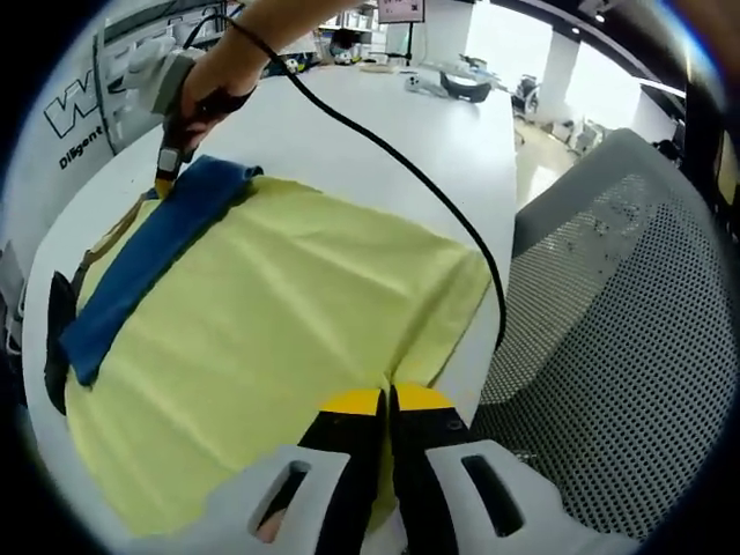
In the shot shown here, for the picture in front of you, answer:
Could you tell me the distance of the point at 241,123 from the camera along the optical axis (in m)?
0.368

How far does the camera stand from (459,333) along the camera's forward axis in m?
0.140

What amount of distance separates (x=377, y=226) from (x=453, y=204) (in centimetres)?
8.9

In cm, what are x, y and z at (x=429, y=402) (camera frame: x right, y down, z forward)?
(2.2, 5.3, 9.1)

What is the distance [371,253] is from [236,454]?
0.151 metres

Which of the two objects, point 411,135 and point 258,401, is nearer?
point 258,401

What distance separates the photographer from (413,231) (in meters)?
0.181

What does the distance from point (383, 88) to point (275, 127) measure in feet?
1.423

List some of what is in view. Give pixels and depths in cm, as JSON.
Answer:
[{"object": "yellow T-shirt", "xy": [278, 335], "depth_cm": 13.2}, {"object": "shirt", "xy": [278, 312], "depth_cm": 14.1}, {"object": "big white table", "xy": [382, 110], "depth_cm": 40.3}]

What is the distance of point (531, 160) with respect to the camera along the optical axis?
92.90 inches

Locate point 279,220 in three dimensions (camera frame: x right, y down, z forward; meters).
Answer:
(-0.080, -0.047, 0.189)

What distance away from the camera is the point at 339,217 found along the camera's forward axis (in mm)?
190

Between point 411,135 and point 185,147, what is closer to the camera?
point 185,147

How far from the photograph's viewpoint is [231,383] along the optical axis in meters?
0.111

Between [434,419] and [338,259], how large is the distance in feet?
0.376

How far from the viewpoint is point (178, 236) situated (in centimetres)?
16.7

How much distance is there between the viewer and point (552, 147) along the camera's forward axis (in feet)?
9.452

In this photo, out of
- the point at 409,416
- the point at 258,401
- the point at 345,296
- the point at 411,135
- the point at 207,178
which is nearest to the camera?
the point at 409,416
